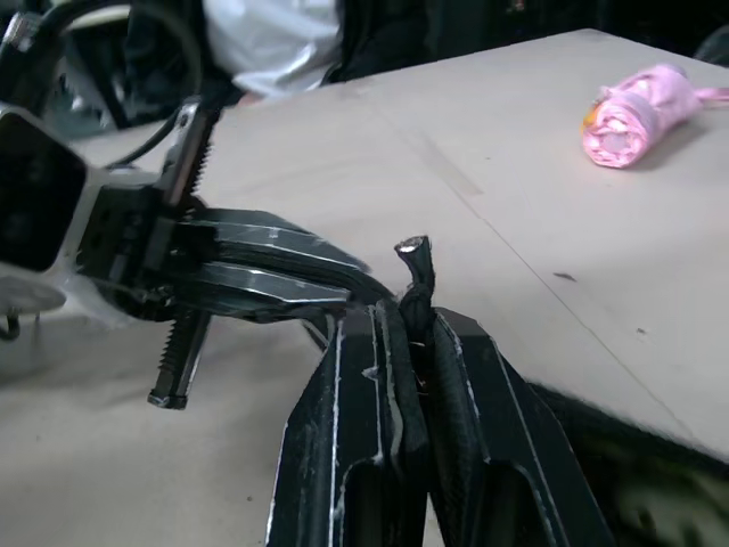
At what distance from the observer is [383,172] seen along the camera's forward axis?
1.351 ft

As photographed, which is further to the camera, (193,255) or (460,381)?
(193,255)

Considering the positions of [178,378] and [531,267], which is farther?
[531,267]

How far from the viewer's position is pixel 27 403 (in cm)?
25.6

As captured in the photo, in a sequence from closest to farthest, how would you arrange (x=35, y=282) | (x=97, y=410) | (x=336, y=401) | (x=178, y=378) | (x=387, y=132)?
(x=336, y=401) → (x=35, y=282) → (x=178, y=378) → (x=97, y=410) → (x=387, y=132)

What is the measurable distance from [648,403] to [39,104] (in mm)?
277

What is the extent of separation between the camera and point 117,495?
0.682 ft

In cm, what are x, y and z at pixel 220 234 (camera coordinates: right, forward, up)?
(-4.3, 14.0, 1.2)

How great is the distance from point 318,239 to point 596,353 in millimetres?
187

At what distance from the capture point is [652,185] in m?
0.349

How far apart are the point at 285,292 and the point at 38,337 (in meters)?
0.259

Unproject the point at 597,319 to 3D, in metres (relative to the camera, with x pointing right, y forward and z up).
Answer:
(0.138, 0.257, -0.027)

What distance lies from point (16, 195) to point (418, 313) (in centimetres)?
12.0

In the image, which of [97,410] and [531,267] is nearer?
[97,410]

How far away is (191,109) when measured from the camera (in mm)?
164

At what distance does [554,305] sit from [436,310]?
0.205 m

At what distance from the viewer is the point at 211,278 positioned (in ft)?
0.451

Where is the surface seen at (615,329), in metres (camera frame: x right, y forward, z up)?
(0.145, 0.250, -0.032)

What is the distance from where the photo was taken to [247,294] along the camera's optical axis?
131mm

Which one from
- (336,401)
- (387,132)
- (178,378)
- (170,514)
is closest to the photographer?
(336,401)

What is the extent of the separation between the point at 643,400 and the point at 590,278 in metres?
0.088

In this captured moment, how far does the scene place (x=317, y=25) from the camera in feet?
2.830

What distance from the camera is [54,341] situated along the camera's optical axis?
11.51 inches
